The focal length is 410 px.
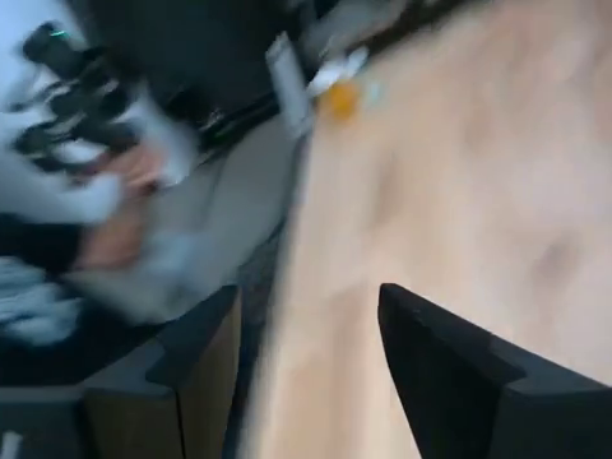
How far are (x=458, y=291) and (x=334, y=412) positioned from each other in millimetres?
133

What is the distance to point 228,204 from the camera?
0.64 m

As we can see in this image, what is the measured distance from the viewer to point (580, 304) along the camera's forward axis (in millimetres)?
273

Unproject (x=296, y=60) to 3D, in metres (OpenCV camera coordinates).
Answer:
(-0.016, -0.261, 0.638)

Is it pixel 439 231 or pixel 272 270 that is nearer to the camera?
pixel 439 231

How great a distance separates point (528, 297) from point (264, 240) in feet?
1.01

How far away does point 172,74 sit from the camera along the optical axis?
0.72 metres

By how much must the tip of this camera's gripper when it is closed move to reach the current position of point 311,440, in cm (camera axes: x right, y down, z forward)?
(0.1, 14.2, 20.5)

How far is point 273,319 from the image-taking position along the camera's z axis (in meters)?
0.42

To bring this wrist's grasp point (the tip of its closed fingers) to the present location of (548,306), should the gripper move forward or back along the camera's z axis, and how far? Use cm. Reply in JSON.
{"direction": "forward", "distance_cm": 17.3}

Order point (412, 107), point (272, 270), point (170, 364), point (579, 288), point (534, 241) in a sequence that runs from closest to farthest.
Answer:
point (170, 364) < point (579, 288) < point (534, 241) < point (272, 270) < point (412, 107)

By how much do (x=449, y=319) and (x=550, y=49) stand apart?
0.47m

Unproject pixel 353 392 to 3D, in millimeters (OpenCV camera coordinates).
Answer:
(36, 125, 321)

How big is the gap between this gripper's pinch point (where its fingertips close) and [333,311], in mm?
281

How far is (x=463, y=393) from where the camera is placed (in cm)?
6.9

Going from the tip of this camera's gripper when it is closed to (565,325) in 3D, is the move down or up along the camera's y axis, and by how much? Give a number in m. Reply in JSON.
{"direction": "down", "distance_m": 0.042}

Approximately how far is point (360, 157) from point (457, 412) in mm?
460

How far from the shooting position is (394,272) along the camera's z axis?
37.3 centimetres

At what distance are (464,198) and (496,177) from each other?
0.103ft

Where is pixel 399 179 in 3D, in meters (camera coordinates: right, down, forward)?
(0.099, -0.054, 0.447)

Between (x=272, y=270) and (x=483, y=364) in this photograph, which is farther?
(x=272, y=270)

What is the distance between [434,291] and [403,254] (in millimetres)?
52

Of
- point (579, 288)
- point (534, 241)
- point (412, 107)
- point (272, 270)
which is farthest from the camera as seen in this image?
point (412, 107)

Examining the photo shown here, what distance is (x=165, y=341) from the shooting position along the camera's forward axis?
7.2 cm

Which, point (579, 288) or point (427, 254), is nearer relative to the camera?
point (579, 288)

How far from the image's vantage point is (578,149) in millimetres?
347

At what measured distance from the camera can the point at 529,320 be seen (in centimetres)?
28.4
